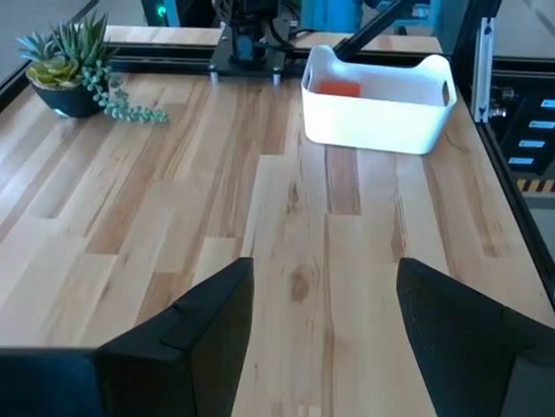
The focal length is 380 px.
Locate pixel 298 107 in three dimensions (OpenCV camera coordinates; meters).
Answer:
(0.035, -0.160, 0.594)

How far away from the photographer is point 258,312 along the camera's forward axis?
36.2 centimetres

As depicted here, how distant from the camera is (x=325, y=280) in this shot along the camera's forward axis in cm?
38.2

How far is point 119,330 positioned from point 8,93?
484mm

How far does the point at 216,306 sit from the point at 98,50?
0.59 meters

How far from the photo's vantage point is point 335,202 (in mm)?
456

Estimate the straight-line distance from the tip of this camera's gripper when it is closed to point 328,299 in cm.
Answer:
27.1

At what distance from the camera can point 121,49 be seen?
0.70 meters

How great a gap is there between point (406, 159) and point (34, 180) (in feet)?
1.61

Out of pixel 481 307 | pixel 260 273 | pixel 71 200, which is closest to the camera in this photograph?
pixel 481 307

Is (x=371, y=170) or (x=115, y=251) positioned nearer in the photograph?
(x=115, y=251)

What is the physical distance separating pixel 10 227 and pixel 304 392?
37.8 cm

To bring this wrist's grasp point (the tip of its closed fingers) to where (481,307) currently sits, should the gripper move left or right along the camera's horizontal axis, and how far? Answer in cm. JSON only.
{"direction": "right", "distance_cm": 2.5}

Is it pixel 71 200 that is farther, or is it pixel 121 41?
pixel 121 41

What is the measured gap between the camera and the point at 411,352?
329 millimetres

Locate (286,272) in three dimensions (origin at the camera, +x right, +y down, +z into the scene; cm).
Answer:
(1.0, 6.7, 39.1)

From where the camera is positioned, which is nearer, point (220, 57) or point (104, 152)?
point (104, 152)

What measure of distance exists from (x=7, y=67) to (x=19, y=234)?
2.74m

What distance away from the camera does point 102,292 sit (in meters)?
0.38

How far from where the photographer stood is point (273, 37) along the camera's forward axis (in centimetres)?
64.3

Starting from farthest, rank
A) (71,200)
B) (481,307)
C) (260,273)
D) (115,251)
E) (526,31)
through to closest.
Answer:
(526,31) → (71,200) → (115,251) → (260,273) → (481,307)

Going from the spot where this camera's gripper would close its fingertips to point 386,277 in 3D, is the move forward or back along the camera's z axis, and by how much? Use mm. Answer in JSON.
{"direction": "forward", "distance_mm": 274}

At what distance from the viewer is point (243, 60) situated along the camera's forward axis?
64.5 cm

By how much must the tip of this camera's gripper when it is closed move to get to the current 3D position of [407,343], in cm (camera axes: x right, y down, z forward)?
(10.3, 10.3, 22.6)

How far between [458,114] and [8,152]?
0.66m

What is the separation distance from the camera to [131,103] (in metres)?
0.61

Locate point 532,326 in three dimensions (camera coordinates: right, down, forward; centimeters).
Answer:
(4.7, 2.2, 6.6)
